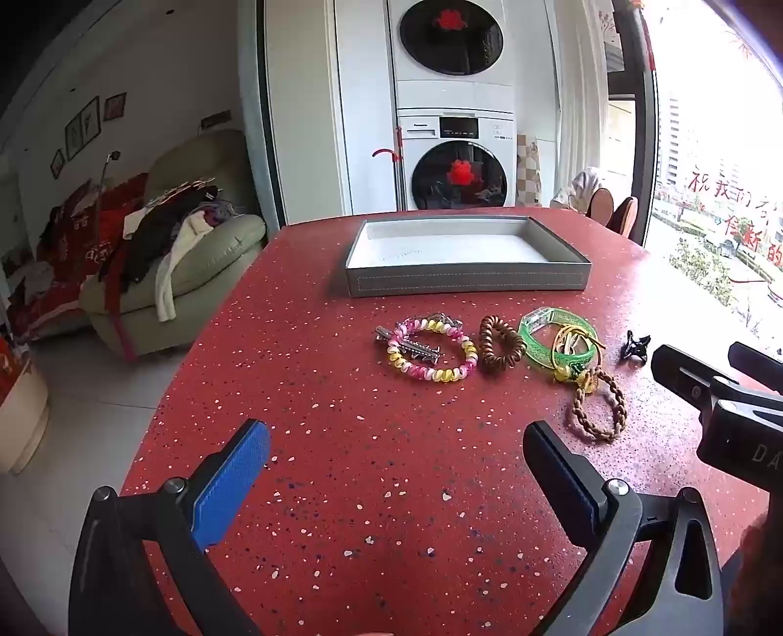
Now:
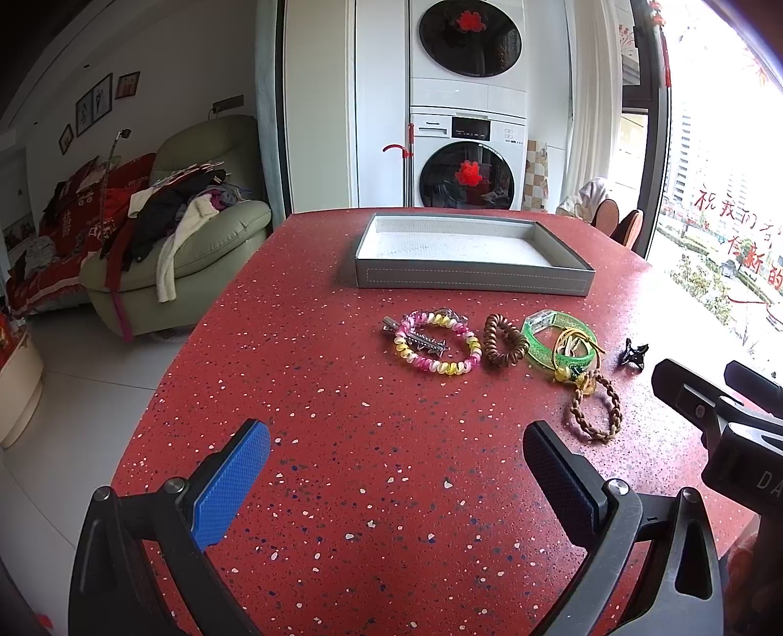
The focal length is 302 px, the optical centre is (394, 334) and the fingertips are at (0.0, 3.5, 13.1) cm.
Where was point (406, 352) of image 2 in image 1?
[399, 361]
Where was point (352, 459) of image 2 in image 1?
[348, 475]
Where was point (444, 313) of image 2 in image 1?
[437, 319]
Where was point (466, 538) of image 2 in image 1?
[467, 551]
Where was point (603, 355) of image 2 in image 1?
[604, 350]
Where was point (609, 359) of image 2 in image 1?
[610, 353]
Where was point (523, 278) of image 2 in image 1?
[518, 275]
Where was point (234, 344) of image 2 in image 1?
[229, 362]
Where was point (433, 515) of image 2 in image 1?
[432, 529]
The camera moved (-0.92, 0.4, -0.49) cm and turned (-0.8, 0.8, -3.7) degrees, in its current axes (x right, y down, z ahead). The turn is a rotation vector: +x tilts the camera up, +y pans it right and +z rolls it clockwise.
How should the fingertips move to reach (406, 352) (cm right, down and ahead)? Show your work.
Same point in image 1: (399, 361)
Lens distortion: too large to triangulate
Depth ~ 23.6 cm
Right of the camera = (x - centre x) * depth / focal length = (406 - 394) * 23.6 / 302 = 0.9 cm
Down from the camera = (y - centre y) * depth / focal length = (352 - 334) * 23.6 / 302 = 1.4 cm
From the fingertips = (right, down, depth) - fingertips = (0.9, 1.4, 23.6) - (0.0, 3.5, 13.1) = (0.9, -2.1, 10.5) cm
Between the fingers? no
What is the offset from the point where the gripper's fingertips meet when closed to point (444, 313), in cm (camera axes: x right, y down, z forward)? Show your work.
Same point in image 1: (437, 319)
Lens distortion: small
With the camera's turn undone = (437, 319) rotated by (0.8, -0.8, 3.7) degrees = (434, 317)
Parallax in x = 434 - 444 = -10 px
Pixels from centre = 434 - 394 = 40 px
Depth = (focal length * move right - pixels from centre * move ahead) / parallax = (302 * (-0.92) - 40 * (-0.49)) / (-10) = (-277.84 - (-19.6)) / (-10) = -258.24 / (-10) = 25.8 cm
Right of the camera = (x - centre x) * depth / focal length = (444 - 394) * 25.8 / 302 = 4.3 cm
Down from the camera = (y - centre y) * depth / focal length = (313 - 334) * 25.8 / 302 = -1.8 cm
From the fingertips = (right, down, depth) - fingertips = (4.3, -1.8, 25.8) - (0.0, 3.5, 13.1) = (4.3, -5.3, 12.7) cm
Between the fingers? no
